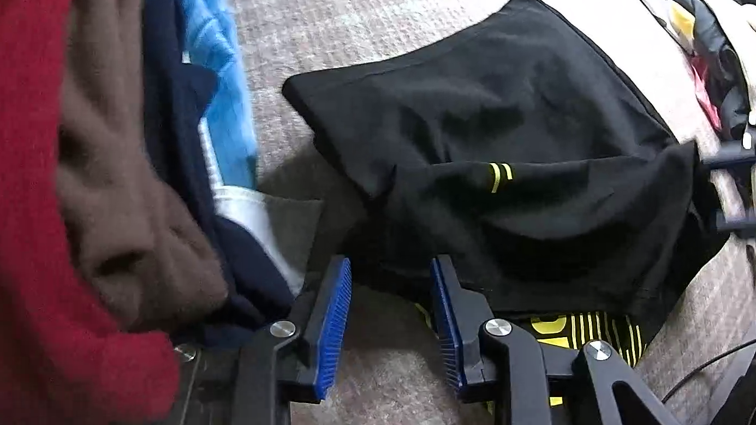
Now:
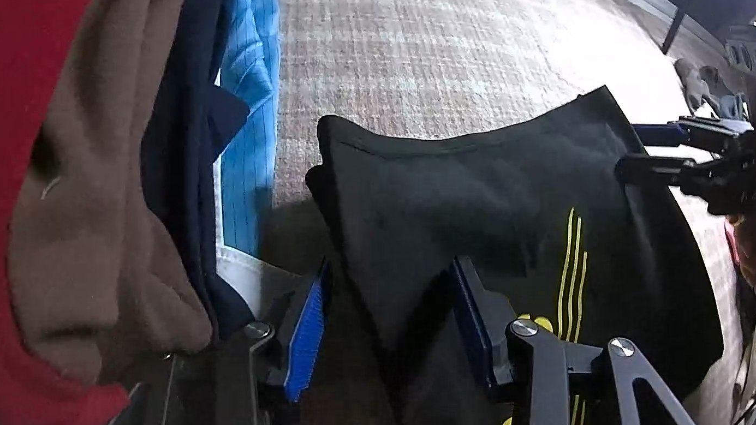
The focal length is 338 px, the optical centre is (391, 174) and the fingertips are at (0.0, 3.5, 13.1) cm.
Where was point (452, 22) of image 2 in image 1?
out of view
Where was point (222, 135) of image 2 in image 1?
[202, 100]
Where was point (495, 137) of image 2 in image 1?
[443, 46]
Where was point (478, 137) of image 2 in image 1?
[428, 49]
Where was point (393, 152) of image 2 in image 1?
[354, 78]
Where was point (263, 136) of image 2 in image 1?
[237, 92]
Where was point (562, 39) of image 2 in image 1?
out of view
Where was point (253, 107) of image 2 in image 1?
[221, 71]
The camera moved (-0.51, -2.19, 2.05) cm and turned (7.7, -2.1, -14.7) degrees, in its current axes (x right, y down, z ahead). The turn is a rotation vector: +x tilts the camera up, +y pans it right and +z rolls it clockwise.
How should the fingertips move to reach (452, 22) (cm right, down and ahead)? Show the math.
In image 1: out of view, so can't triangulate
Depth by eye ≈ 22.7 cm
Right of the camera ≈ 4.5 cm
Down from the camera ≈ -11.1 cm
Offset = (right, down, depth) - fingertips = (4.5, -11.1, 22.7) - (0.0, 3.5, 13.1) = (4.5, -14.6, 9.6) cm
Between the fingers? no
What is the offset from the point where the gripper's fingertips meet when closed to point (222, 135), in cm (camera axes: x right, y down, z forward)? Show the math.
In image 1: (202, 100)
Lens distortion: too large to triangulate
Depth by eye ≈ 11.8 cm
Right of the camera ≈ -6.5 cm
Down from the camera ≈ -1.5 cm
Offset = (right, down, depth) - fingertips = (-6.5, -1.5, 11.8) - (0.0, 3.5, 13.1) = (-6.5, -5.0, -1.3) cm
Between the fingers? no
